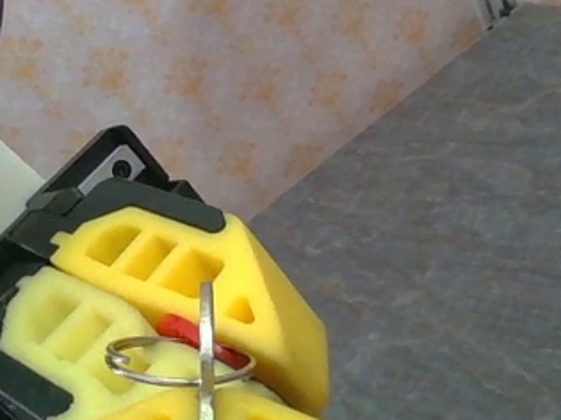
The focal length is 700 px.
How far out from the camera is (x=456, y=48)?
3.083ft

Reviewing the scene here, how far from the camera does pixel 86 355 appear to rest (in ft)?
0.409

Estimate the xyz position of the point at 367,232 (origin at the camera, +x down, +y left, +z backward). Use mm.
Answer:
(21, -83, -690)

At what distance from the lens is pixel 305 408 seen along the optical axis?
0.379ft

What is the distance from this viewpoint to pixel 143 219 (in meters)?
0.147

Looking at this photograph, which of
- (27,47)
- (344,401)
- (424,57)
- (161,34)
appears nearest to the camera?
(344,401)

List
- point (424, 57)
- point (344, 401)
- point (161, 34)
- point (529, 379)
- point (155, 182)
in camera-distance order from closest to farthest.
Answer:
point (155, 182) < point (529, 379) < point (344, 401) < point (161, 34) < point (424, 57)

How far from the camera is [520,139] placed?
691 millimetres

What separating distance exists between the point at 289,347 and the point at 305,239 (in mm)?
610

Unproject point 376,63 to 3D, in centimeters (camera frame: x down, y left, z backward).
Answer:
(-18.7, -12.1, -88.8)

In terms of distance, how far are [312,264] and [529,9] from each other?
0.436 m

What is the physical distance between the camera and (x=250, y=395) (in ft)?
0.291

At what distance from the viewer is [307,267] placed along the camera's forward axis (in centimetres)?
69.2

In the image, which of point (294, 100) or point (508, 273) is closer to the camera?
point (508, 273)

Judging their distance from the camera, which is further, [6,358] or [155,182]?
[155,182]

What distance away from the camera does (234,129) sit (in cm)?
82.6

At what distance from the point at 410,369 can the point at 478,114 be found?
12.47 inches

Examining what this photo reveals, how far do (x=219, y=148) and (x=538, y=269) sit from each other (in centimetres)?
39.5

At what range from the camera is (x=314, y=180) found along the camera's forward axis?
2.607 ft

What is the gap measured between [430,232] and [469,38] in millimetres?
400

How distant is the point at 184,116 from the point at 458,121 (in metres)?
0.301

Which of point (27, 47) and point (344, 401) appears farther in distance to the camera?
point (27, 47)

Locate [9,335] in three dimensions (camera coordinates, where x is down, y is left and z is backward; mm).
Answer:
(24, 53, -132)
